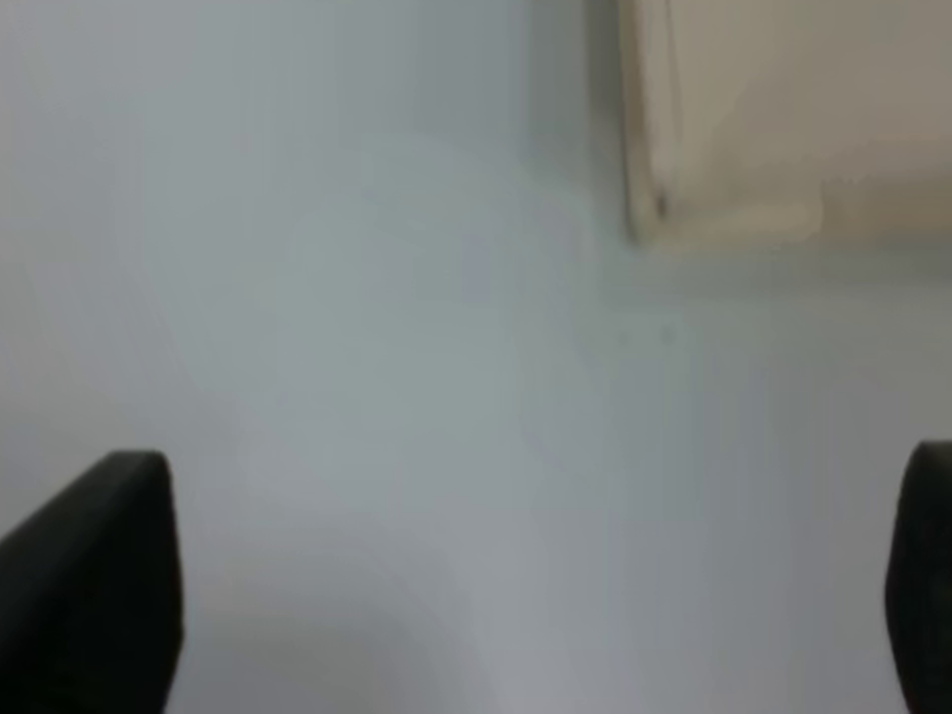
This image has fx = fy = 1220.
> If the hand keeps moving straight where it points, how far until the fingertips are level with the bag located at 815,9?
About 25 centimeters.
> Is the bag located at 815,9 found on the right side of the jaws from the camera's view?
Yes.
